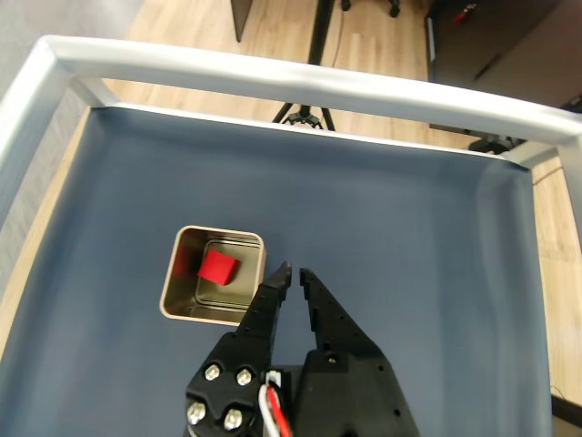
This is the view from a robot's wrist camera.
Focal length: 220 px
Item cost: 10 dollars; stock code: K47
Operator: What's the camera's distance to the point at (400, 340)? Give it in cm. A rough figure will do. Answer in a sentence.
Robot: The point at (400, 340) is at a depth of 26cm.
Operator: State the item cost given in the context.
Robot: 10 dollars
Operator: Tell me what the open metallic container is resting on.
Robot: The blue-grey surface
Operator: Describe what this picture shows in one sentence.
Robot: A black two-fingered gripper is held above a blue-grey surface with a pale frame around it, where a small metallic container holds a red cube.
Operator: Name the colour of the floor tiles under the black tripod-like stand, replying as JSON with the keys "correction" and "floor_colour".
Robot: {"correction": "The floor under the stand looks like wood planks, not tiles", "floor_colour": "light brown"}
